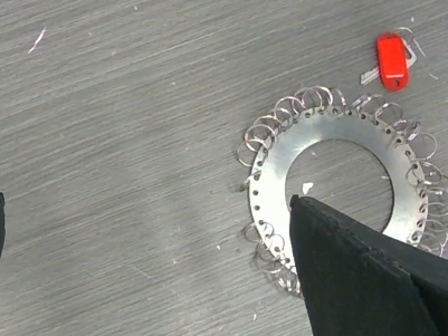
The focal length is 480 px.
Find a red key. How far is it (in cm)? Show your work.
Pixel: (392, 51)
Endpoints: (389, 32), (395, 91)
Size in pixels = √((395 − 389)² + (91 − 32)²) = 59 px
True size ≈ 4.9 cm
Depth = focal length × true size ÷ size in pixels = 480 × 4.9 ÷ 59 = 39.9 cm
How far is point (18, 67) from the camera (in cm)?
37.9
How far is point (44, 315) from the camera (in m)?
0.348
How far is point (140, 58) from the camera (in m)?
0.384
